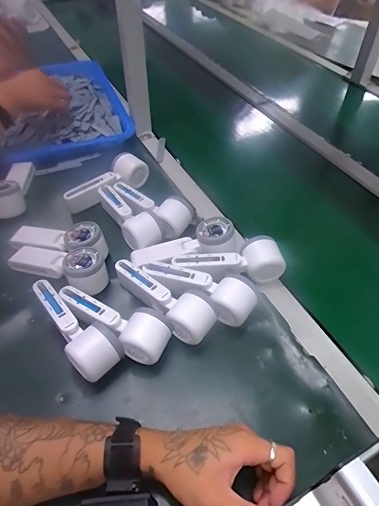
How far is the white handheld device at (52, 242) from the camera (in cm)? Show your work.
Opposite edges: (10, 239), (109, 249)
Physical size ≈ 16.3 cm
Size in the image = √((109 - 10)² + (249 - 239)²) = 100 px
Focal length ≈ 370 px
Distance from the camera = focal length · physical size / size in the image = 370 · 16.3 / 100 = 60.3 cm
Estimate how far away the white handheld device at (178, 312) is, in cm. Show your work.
Opposite edges: (118, 261), (202, 341)
Physical size ≈ 16.9 cm
Size in the image = √((202 - 118)² + (341 - 261)²) = 116 px
Distance from the camera = focal length · physical size / size in the image = 370 · 16.9 / 116 = 53.9 cm
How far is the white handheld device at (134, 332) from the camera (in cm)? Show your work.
Opposite edges: (64, 287), (159, 359)
Physical size ≈ 16.3 cm
Size in the image = √((159 - 64)² + (359 - 287)²) = 119 px
Distance from the camera = focal length · physical size / size in the image = 370 · 16.3 / 119 = 50.7 cm
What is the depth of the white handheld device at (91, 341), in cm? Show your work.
Opposite edges: (34, 283), (110, 369)
Physical size ≈ 15.7 cm
Size in the image = √((110 - 34)² + (369 - 283)²) = 115 px
Distance from the camera = focal length · physical size / size in the image = 370 · 15.7 / 115 = 50.5 cm
